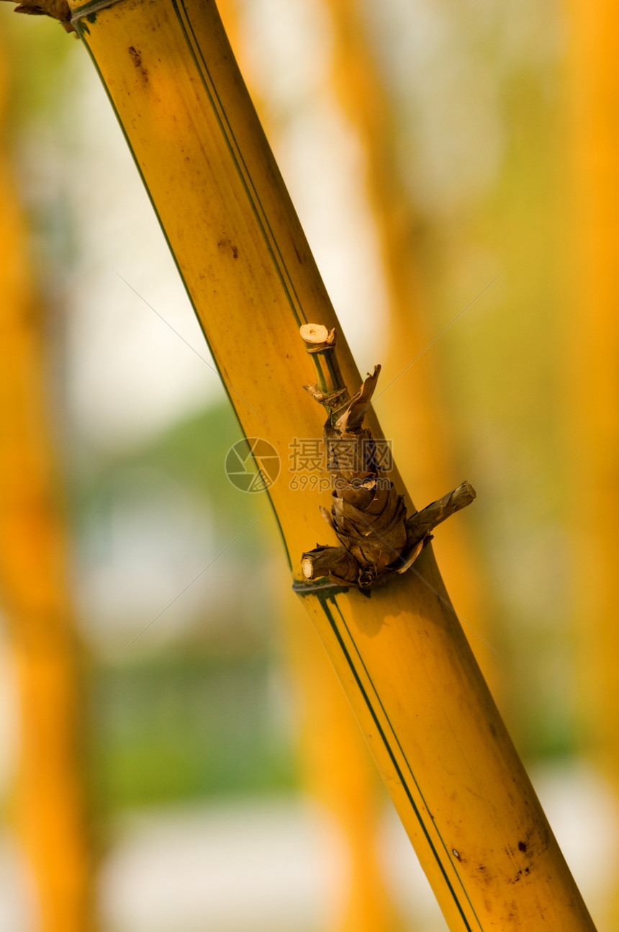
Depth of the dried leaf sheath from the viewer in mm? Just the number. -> 393
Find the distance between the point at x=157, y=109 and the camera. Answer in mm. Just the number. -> 438
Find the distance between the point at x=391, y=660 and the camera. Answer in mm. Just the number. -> 441
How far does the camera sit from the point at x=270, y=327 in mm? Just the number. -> 438
